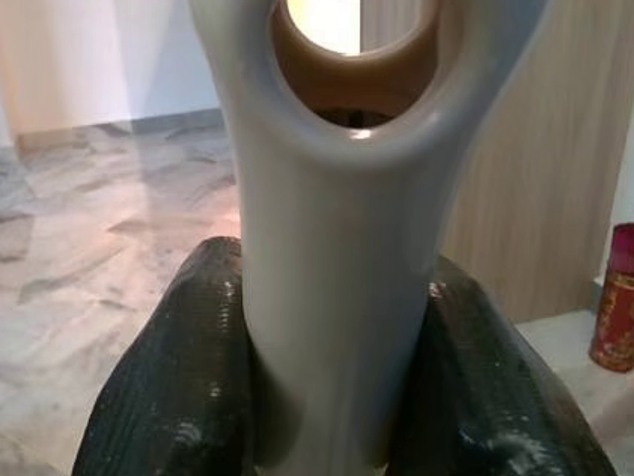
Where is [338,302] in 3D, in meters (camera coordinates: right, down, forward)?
(0.002, 0.006, 0.061)

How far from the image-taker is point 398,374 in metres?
0.071

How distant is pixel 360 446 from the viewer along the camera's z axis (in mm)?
76

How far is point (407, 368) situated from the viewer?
72 millimetres

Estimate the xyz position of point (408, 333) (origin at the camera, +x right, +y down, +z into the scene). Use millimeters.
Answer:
(10, 10, 67)

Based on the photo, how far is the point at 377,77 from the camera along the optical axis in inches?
2.55

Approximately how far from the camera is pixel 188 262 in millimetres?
88

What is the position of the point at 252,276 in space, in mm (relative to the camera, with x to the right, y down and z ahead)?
(-7, 4, 64)

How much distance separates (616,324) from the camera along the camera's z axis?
1206mm

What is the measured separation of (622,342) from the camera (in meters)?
1.213

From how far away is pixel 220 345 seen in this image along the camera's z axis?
0.219 feet

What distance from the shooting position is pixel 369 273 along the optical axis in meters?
0.060
